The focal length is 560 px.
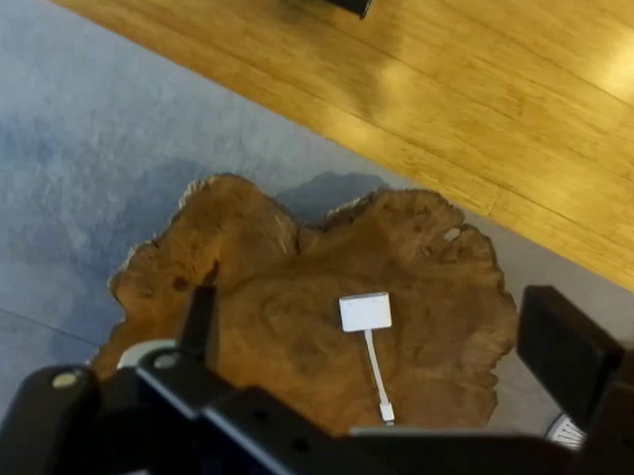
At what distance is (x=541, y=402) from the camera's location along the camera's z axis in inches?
20.50

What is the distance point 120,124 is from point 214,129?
0.068 meters

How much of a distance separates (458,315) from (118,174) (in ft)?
0.898

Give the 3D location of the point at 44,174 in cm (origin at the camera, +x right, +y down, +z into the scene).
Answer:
(-19.5, -4.6, 38.6)

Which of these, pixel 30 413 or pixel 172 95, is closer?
pixel 30 413

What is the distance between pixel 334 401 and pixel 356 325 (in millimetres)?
66

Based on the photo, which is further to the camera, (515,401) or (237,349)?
(515,401)

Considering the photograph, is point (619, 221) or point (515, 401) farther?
point (619, 221)

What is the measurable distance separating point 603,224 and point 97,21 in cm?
129.0

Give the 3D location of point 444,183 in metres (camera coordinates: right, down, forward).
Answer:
(0.301, -0.128, 1.382)

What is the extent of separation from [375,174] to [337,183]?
0.101 ft

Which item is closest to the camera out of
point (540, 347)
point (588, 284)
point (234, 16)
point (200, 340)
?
point (200, 340)

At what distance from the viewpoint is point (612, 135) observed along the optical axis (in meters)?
1.416

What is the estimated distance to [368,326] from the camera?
17.94 inches

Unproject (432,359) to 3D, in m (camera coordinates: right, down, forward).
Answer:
(0.090, 0.097, 0.456)

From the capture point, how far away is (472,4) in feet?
4.170

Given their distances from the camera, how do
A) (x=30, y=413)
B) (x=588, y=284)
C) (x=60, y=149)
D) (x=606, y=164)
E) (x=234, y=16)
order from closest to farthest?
(x=30, y=413) → (x=60, y=149) → (x=588, y=284) → (x=234, y=16) → (x=606, y=164)

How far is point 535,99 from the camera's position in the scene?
4.453 feet

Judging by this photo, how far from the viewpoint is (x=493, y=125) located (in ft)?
4.458

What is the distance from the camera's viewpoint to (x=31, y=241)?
0.396 m

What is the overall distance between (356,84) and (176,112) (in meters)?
0.933

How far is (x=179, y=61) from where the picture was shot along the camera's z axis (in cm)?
120.4

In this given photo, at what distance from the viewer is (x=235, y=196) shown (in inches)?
15.36
